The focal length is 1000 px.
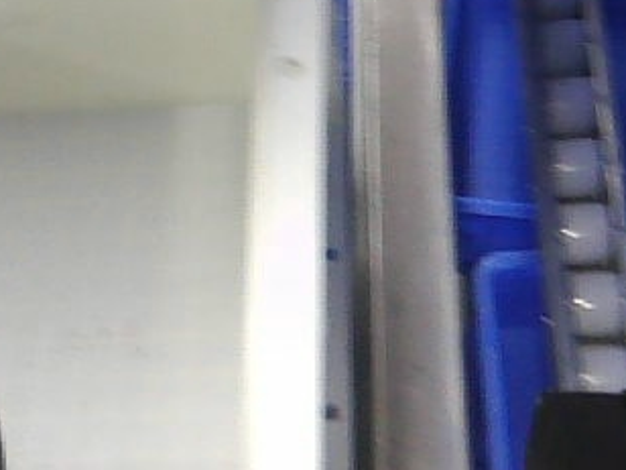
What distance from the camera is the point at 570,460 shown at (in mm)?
104

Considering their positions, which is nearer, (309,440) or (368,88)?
(309,440)

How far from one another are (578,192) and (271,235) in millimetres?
282

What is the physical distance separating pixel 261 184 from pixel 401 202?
19.9 centimetres

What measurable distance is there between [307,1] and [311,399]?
0.109 m

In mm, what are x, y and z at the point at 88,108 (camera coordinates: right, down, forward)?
(-113, -64, 496)

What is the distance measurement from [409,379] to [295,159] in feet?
0.567

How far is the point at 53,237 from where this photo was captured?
0.466 meters

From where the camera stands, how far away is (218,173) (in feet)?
1.543

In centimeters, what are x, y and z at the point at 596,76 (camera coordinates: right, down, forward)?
(14.2, -8.0, 50.6)

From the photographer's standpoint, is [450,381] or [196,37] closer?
[450,381]

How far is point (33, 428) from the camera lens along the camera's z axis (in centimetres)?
42.5

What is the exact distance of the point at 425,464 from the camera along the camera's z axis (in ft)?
1.244

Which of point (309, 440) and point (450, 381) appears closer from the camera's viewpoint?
point (309, 440)

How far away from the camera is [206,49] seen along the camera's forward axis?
0.456 m

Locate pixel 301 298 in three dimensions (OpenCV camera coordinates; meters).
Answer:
(-0.003, 0.015, 0.230)

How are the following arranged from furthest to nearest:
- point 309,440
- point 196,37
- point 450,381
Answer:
point 196,37
point 450,381
point 309,440

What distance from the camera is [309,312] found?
22.9cm

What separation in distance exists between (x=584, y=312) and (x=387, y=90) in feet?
0.437

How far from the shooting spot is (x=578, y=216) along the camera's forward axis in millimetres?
474

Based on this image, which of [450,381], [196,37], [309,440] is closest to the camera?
[309,440]

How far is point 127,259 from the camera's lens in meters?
0.456

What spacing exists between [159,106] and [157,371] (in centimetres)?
13.7
